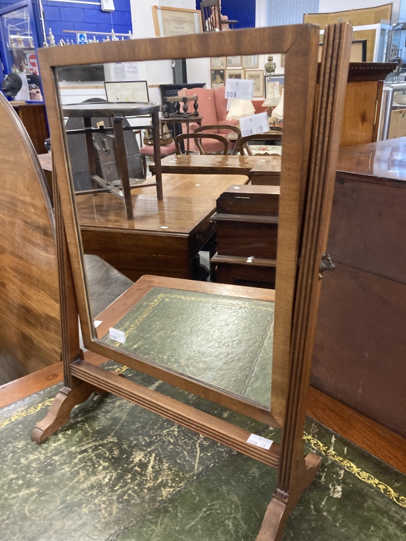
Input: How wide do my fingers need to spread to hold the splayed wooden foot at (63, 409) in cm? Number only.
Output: 3.4
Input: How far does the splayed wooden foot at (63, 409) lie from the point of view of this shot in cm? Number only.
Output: 95.3
